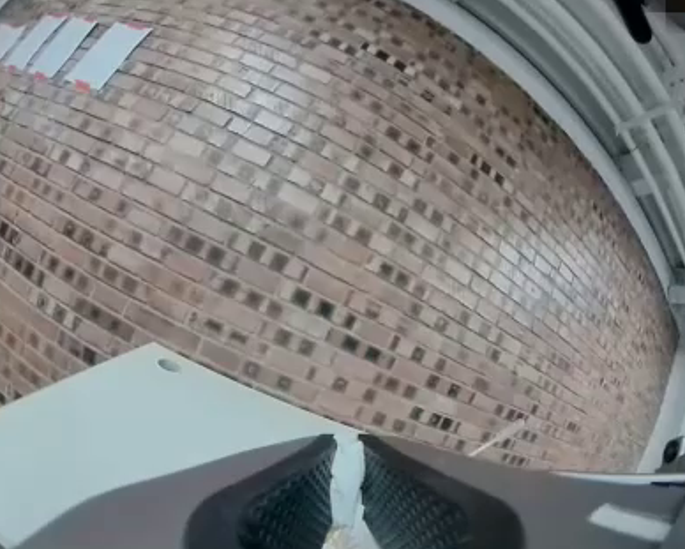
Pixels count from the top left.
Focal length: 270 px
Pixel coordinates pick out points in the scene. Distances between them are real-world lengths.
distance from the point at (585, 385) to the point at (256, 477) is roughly 164.2 cm
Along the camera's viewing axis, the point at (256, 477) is 5.9 cm out.
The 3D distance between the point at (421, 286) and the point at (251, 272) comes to 50.0 cm.
